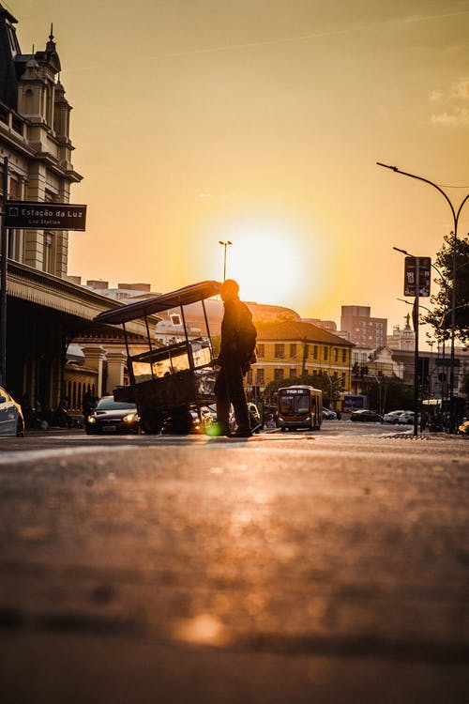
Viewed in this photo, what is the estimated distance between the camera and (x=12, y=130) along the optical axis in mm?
44062

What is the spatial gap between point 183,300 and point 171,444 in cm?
1761

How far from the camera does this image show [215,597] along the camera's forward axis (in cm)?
114

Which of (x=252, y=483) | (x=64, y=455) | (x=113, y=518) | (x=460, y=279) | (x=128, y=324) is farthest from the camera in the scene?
(x=460, y=279)

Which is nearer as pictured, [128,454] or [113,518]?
[113,518]

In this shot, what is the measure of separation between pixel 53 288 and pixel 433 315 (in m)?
31.0

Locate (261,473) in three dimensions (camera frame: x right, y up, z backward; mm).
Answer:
(84, -382, -3174)

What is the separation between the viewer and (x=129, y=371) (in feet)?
77.8

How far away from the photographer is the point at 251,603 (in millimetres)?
1114

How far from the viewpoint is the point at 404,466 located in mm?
3484

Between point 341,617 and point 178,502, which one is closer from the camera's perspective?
point 341,617

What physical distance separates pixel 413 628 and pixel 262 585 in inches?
10.0

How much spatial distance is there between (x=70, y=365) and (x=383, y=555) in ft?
165

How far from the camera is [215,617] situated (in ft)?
3.41

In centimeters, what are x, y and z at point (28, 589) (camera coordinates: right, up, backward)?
(-23, -27, -114)

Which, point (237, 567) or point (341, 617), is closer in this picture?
point (341, 617)

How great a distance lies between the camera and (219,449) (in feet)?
15.7

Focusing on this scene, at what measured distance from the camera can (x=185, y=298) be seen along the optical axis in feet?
75.2

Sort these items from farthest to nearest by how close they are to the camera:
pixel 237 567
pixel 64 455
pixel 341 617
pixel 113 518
1. pixel 64 455
2. pixel 113 518
3. pixel 237 567
4. pixel 341 617

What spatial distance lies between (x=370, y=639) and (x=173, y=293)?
21.7 meters

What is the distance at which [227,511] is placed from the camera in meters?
2.03

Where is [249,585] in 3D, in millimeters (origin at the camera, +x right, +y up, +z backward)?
(19, -281, -1219)

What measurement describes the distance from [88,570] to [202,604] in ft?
0.73
